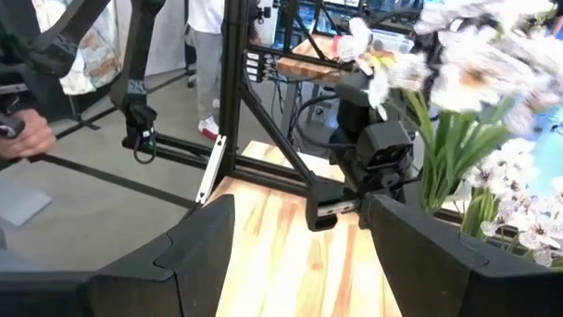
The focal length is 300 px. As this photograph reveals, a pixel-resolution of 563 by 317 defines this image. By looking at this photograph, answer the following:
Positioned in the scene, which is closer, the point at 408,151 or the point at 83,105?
the point at 408,151

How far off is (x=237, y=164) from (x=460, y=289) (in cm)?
70.8

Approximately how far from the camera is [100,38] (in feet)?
8.243

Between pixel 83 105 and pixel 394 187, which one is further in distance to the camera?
pixel 83 105

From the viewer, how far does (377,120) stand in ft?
1.223

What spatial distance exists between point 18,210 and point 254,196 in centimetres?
45.1

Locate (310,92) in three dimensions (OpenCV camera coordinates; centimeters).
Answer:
(25.4, -57.7, 262.2)

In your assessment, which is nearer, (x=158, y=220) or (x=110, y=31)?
(x=158, y=220)

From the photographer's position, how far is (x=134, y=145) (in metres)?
0.751

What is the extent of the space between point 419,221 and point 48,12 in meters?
2.708

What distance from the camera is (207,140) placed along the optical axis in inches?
95.89

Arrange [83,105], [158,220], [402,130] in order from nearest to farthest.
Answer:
[402,130] → [158,220] → [83,105]

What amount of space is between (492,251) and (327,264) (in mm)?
510

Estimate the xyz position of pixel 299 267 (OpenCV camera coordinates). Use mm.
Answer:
(32, 193, 533)

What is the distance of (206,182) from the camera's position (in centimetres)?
64.8

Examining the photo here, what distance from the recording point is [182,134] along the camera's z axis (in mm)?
2452

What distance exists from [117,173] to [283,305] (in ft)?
6.030

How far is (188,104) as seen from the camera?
2.943 metres

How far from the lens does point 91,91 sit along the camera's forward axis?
238.5 centimetres

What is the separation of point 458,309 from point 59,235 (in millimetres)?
1876

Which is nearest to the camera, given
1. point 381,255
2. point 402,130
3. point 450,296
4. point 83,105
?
point 450,296

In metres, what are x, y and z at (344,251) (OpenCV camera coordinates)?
(0.120, 0.178, 0.575)

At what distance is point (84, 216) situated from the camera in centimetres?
162.7
